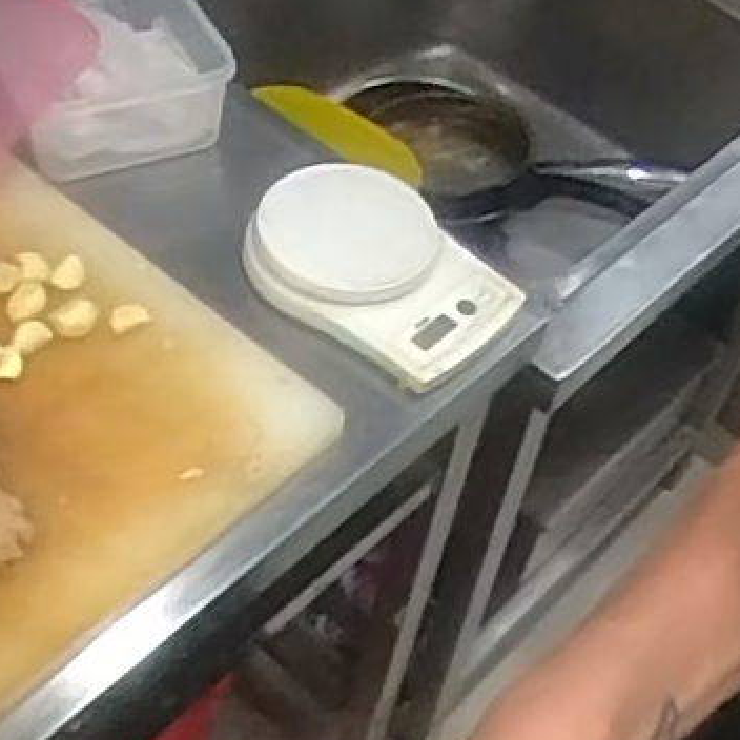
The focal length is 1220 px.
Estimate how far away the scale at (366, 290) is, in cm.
85.2
